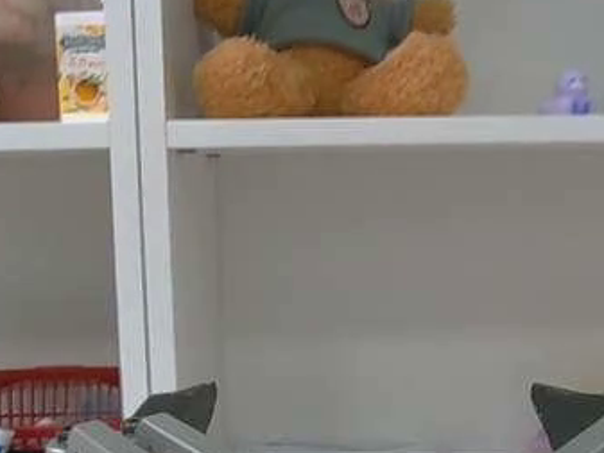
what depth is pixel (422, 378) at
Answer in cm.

Approximately 73.4 centimetres

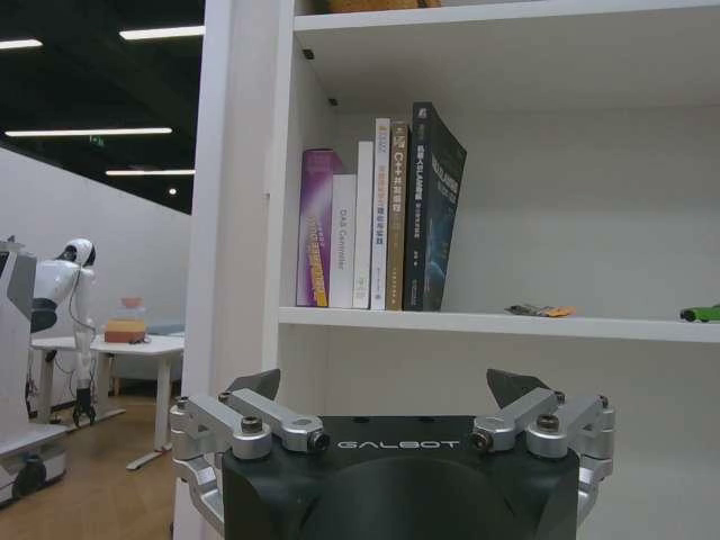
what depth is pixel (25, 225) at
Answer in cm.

Approximately 361.3 centimetres

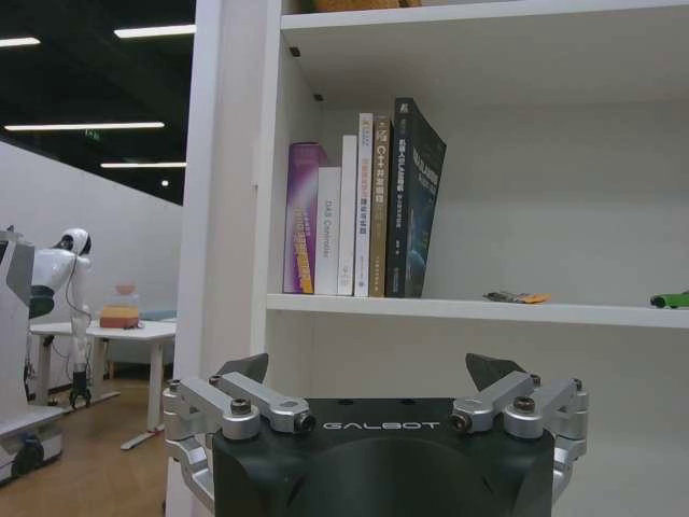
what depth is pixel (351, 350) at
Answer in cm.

Approximately 72.4 centimetres

